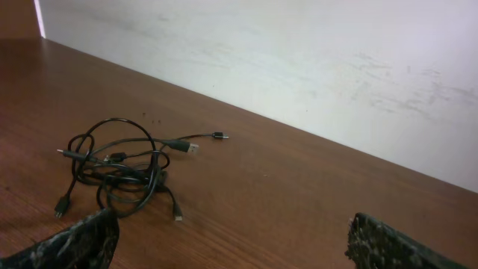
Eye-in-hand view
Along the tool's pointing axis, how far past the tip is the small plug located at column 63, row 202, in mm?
152 mm.
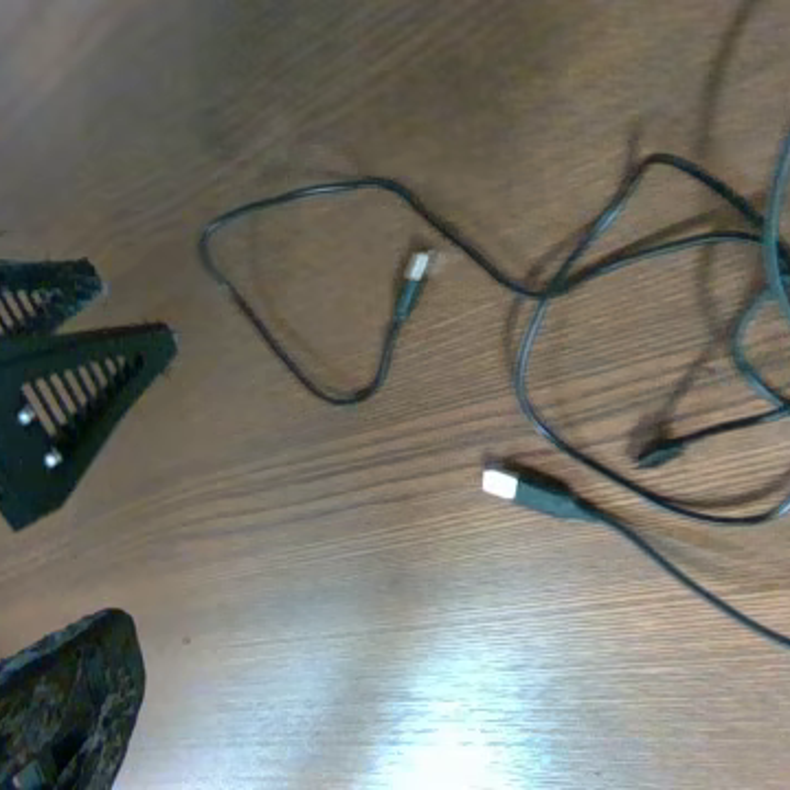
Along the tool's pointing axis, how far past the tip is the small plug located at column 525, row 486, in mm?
192 mm.
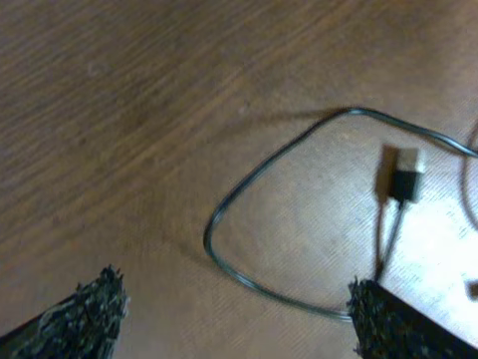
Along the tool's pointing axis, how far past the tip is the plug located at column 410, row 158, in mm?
93 mm.
